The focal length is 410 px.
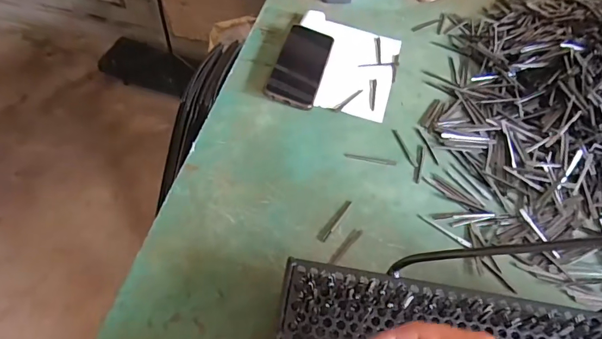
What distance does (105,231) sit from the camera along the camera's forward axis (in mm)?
1120

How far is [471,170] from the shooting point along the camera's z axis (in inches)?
22.00

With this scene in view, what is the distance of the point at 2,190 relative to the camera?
3.796 feet

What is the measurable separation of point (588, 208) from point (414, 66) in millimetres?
324

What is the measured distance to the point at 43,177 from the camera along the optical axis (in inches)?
46.96

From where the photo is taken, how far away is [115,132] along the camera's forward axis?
1.297 m

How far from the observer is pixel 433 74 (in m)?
0.680

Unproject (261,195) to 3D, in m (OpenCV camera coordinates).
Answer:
(-0.049, 0.032, 0.505)

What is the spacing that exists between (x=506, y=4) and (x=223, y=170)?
2.139 ft

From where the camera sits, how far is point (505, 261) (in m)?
0.485

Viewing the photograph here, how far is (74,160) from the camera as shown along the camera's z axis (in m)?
1.231

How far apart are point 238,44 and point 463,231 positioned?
44.4 centimetres

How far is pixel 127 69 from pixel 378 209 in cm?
119.9

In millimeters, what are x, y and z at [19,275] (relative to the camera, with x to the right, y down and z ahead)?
(-698, 262, 1022)

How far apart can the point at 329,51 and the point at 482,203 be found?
1.082 feet

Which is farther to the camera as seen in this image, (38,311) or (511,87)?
(38,311)

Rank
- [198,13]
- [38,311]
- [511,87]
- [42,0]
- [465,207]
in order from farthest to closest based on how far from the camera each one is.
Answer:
1. [42,0]
2. [198,13]
3. [38,311]
4. [511,87]
5. [465,207]

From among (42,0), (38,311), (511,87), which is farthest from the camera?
(42,0)

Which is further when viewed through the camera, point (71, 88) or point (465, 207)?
point (71, 88)

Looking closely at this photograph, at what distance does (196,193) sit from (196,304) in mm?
134

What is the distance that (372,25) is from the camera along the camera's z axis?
28.99 inches

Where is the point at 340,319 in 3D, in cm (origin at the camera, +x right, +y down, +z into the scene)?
(3.4, 13.0, 35.8)

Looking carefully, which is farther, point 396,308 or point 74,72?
point 74,72
